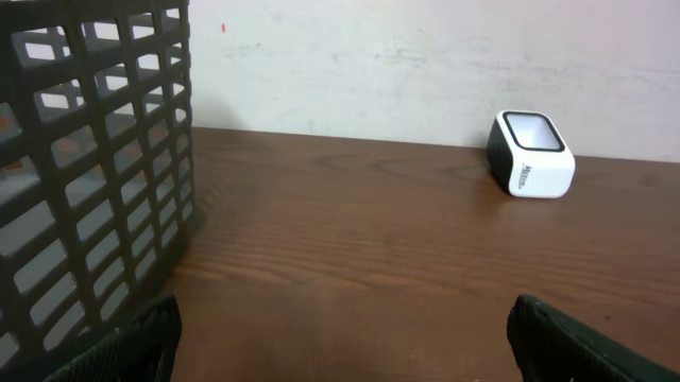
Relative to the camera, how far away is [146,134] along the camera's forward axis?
22.8 centimetres

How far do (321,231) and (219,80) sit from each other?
13.62 inches

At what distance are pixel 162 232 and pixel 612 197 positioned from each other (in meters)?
0.584

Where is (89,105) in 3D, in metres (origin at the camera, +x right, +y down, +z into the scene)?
(-0.128, -0.044, 0.173)

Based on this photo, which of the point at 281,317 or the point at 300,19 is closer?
the point at 281,317

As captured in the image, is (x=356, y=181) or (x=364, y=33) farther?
(x=364, y=33)

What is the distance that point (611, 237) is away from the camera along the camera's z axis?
417 millimetres

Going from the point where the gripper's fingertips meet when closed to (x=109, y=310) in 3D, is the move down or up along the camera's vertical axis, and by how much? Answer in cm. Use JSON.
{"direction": "down", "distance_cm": 4.4}

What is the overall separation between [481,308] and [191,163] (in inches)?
11.62

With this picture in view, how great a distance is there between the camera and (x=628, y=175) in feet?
1.851

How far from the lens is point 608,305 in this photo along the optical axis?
32.4 centimetres

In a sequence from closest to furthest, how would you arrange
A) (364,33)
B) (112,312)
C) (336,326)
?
(112,312) < (336,326) < (364,33)

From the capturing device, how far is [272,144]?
58.1 centimetres

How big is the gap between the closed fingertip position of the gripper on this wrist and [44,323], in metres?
0.166

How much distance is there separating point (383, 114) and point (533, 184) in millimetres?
258

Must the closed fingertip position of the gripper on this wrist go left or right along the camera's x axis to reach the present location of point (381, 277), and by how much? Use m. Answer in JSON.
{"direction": "right", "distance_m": 0.039}

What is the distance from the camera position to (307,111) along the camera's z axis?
591 millimetres

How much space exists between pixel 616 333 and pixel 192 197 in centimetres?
40.1

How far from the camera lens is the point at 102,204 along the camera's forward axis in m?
0.208

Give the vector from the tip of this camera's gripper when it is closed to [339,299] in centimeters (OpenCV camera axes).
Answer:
(-0.2, 6.3, 21.6)

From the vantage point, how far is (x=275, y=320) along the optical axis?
0.947ft

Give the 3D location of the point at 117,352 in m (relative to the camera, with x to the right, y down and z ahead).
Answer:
(-0.048, 0.035, 0.073)

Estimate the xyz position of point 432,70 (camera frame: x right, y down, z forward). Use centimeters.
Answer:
(14.4, -19.4, 54.8)

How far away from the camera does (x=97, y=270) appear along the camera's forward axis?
0.667ft

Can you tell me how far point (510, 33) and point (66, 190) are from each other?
575 mm

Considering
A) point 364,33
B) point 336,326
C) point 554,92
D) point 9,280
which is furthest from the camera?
point 554,92

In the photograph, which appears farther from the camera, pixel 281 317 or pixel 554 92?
pixel 554 92
